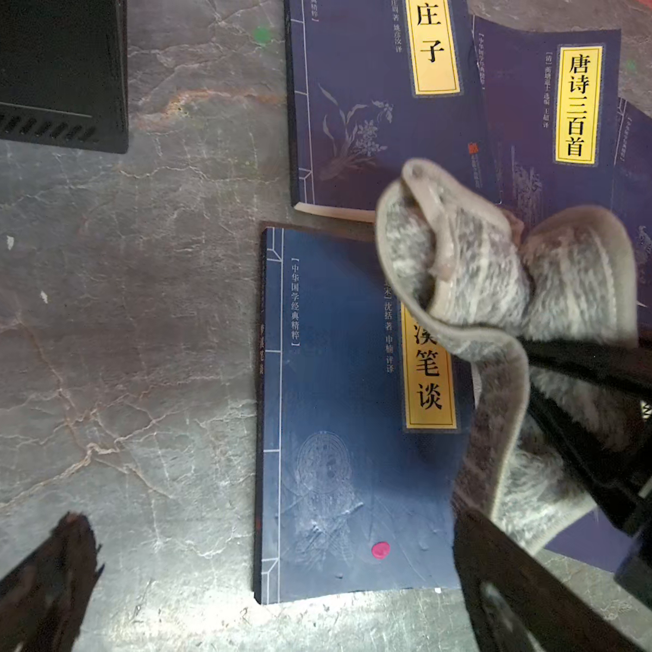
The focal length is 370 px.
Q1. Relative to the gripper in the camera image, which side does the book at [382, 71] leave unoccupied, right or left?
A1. left

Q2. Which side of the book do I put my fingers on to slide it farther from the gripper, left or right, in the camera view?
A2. left

